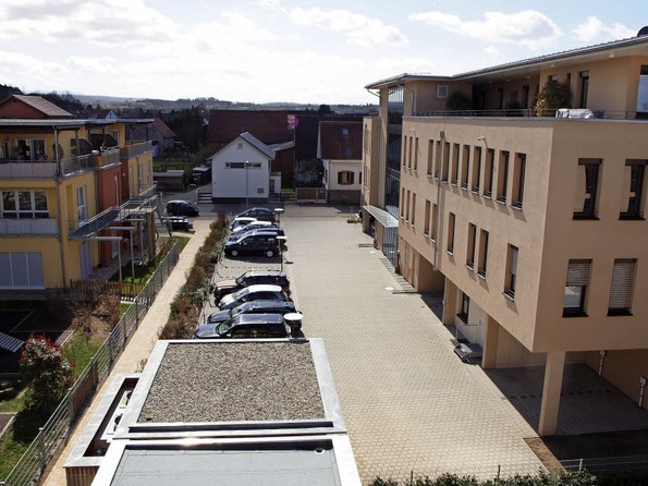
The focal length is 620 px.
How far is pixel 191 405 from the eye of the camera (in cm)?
1196

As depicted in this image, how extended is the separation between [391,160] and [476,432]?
20300 millimetres

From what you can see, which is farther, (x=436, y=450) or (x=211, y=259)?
(x=211, y=259)

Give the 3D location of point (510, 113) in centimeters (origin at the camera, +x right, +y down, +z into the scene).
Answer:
(697, -483, 2302)

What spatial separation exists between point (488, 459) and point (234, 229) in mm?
27759

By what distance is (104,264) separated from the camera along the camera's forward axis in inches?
1222

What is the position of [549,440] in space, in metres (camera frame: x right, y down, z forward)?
(5.71, 5.01, 15.57)

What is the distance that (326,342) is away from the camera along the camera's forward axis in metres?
21.8

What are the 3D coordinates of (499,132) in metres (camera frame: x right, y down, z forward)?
(4.97, -3.13, 17.43)

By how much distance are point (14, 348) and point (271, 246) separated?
16969 millimetres

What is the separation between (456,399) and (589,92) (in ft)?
31.2

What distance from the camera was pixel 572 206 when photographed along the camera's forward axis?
1460 centimetres

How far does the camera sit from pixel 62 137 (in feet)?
91.5

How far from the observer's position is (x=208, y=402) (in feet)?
39.7

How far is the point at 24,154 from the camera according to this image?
27.5 metres

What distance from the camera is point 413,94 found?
28.5m

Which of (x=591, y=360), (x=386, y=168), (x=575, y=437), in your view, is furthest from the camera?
(x=386, y=168)

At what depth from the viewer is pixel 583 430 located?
16.0 m

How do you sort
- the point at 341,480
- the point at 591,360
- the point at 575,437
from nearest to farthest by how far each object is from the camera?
the point at 341,480, the point at 575,437, the point at 591,360

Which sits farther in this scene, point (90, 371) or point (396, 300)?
point (396, 300)

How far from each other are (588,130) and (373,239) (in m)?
26.5

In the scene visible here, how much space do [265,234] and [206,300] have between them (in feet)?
31.6
